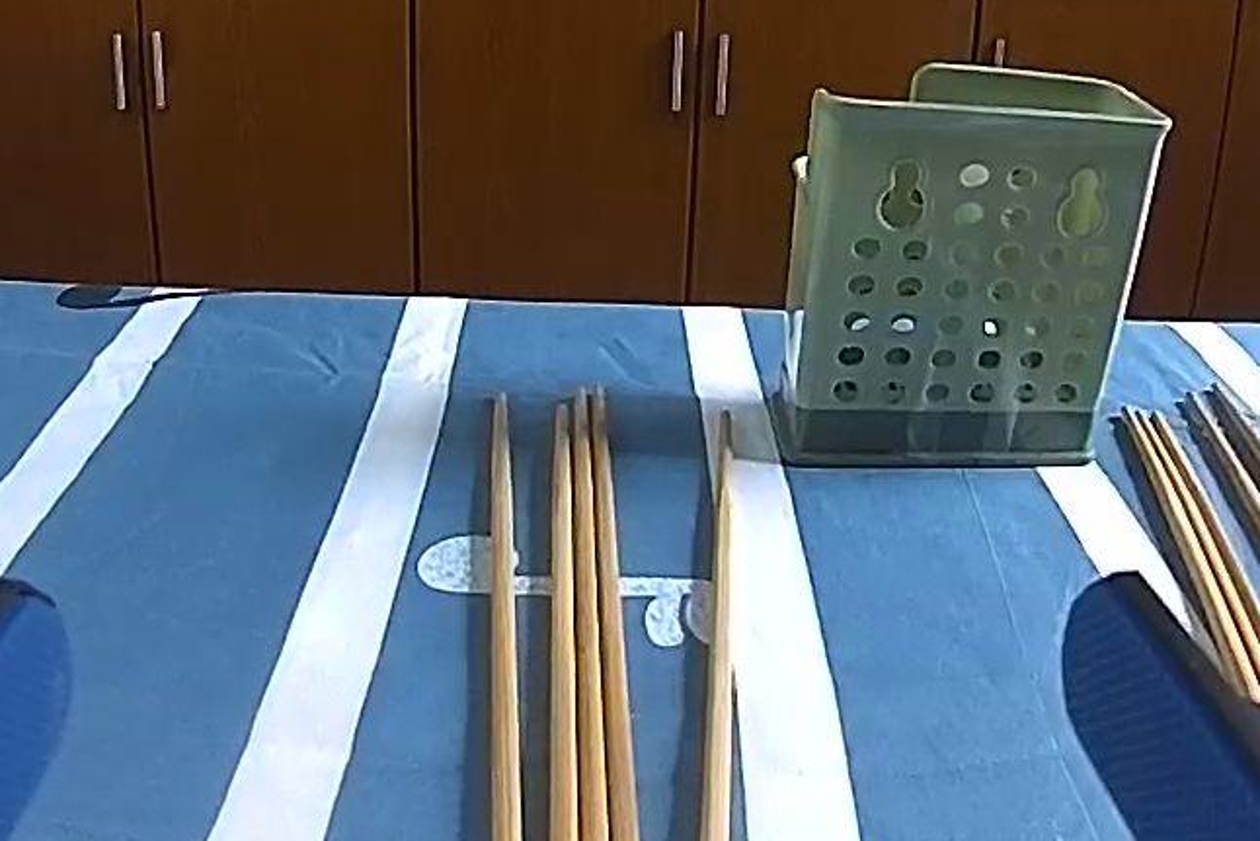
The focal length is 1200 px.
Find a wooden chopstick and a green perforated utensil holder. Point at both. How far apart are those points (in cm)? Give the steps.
Wooden chopstick: pixel (506, 699), depth ~ 30.5 cm
Green perforated utensil holder: pixel (972, 215), depth ~ 39.7 cm
Difference across the image ~ 20.4 cm
Depth difference = 39.7 - 30.5 = 9.2 cm
Distance = sqrt(difference across the image**2 + depth difference**2) = sqrt(20.4**2 + 9.2**2) = 22.4 cm
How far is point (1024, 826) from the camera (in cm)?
26.0
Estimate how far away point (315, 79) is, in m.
1.524
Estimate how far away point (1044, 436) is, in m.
0.432
